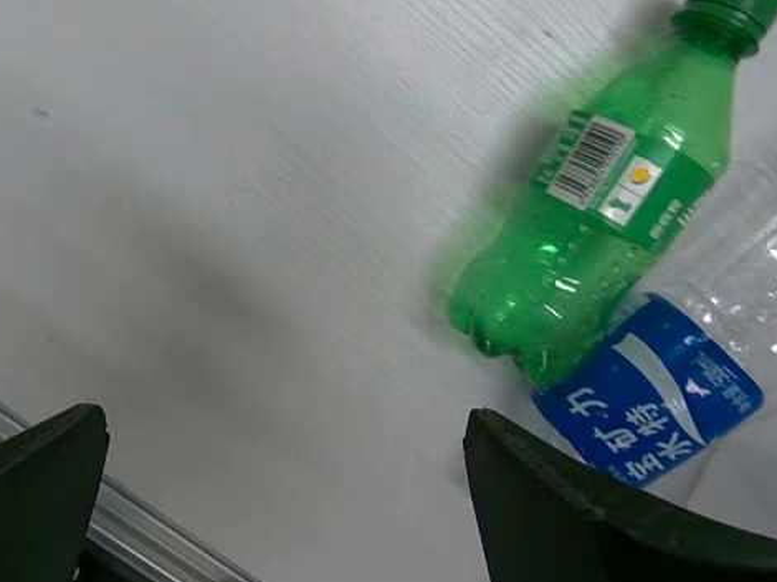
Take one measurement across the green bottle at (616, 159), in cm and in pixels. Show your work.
Actual size ≈ 5.5 cm
Endpoints: (567, 122), (690, 214)
Size in pixels = sqrt((690 - 567)^2 + (214 - 122)^2) = 154 px
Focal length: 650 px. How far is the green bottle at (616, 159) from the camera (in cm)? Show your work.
Depth = focal length * actual size / size in pixels = 650 * 5.5 / 154 = 23.2 cm
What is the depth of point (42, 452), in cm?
11.6
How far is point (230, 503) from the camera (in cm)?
34.3
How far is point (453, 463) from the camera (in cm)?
32.9
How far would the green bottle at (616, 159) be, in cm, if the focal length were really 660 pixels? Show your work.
Depth = focal length * actual size / size in pixels = 660 * 5.5 / 154 = 23.6 cm
